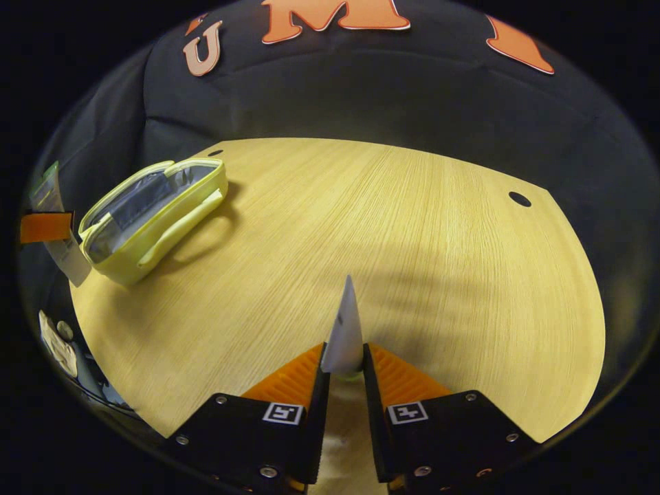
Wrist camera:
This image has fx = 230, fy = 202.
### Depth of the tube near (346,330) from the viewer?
Roughly 0.118m.

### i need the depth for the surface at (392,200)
Roughly 0.331m.

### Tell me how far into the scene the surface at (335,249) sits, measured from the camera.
Roughly 0.261m.

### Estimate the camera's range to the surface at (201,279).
Roughly 0.240m.

